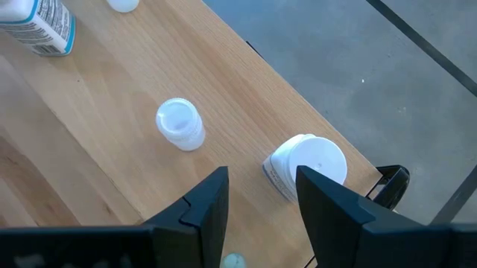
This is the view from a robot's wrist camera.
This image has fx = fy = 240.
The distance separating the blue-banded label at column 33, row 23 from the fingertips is 238mm.
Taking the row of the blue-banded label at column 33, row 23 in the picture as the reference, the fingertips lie below it.
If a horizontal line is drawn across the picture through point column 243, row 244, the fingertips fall above it.
